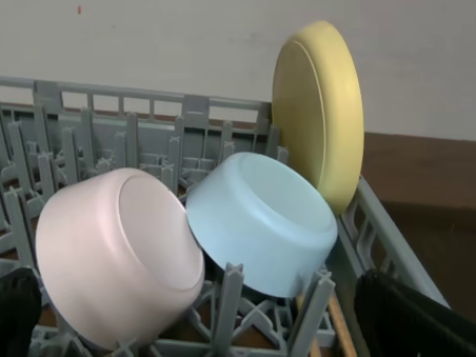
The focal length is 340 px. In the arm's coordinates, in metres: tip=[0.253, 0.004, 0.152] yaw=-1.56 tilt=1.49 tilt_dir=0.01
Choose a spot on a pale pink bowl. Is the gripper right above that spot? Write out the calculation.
Pale pink bowl: pixel (118, 257)
Where the gripper would land: below the image
Gap right in the image ≈ -0.033 m
Gap up in the image ≈ 0.063 m
Image right, in the arm's axes = (cos(yaw), sin(yaw)) = (cos(-1.56), sin(-1.56)) = (0.011, -1.000)
Image up, in the arm's axes = (-sin(yaw), cos(yaw)) = (1.000, 0.011)
Move = gap right * image right + gap up * image up = -0.033 * (0.011, -1.000) + 0.063 * (1.000, 0.011) = (0.063, 0.034) m
Target = tip + move = (0.253, 0.004) + (0.063, 0.034) = (0.316, 0.038) m
Distance to move = sqrt(0.063^2 + 0.034^2) = 0.072 m
Lined up (within 0.02 m)? 0.072 >= 0.02, so no
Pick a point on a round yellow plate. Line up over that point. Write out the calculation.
Round yellow plate: pixel (317, 111)
Where the gripper would land: below the image
Gap right in the image ≈ 0.097 m
Gap up in the image ≈ 0.187 m
Image right, in the arm's axes = (cos(yaw), sin(yaw)) = (cos(-1.56), sin(-1.56)) = (0.011, -1.000)
Image up, in the arm's axes = (-sin(yaw), cos(yaw)) = (1.000, 0.011)
Move = gap right * image right + gap up * image up = 0.097 * (0.011, -1.000) + 0.187 * (1.000, 0.011) = (0.188, -0.095) m
Target = tip + move = (0.253, 0.004) + (0.188, -0.095) = (0.441, -0.091) m
Distance to move = sqrt(0.188^2 + (-0.095)^2) = 0.211 m
Lined up before moving (within 0.02 m)? 0.211 >= 0.02, so no
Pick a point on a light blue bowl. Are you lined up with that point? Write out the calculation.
Light blue bowl: pixel (260, 225)
Where the gripper would land: below the image
Gap right in the image ≈ 0.047 m
Gap up in the image ≈ 0.101 m
Image right, in the arm's axes = (cos(yaw), sin(yaw)) = (cos(-1.56), sin(-1.56)) = (0.011, -1.000)
Image up, in the arm's axes = (-sin(yaw), cos(yaw)) = (1.000, 0.011)
Move = gap right * image right + gap up * image up = 0.047 * (0.011, -1.000) + 0.101 * (1.000, 0.011) = (0.102, -0.046) m
Target = tip + move = (0.253, 0.004) + (0.102, -0.046) = (0.355, -0.042) m
Distance to move = sqrt(0.102^2 + (-0.046)^2) = 0.112 m
Lined up (within 0.02 m)? 0.112 >= 0.02, so no
